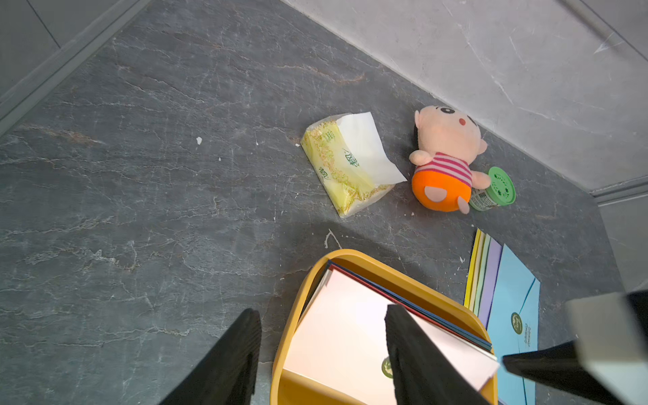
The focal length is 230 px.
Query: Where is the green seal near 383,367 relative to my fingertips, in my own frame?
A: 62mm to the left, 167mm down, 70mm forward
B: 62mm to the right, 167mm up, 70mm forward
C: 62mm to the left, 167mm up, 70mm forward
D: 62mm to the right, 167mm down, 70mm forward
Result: D
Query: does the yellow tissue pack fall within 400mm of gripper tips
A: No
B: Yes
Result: B
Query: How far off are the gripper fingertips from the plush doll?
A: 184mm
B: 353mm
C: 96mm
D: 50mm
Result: B
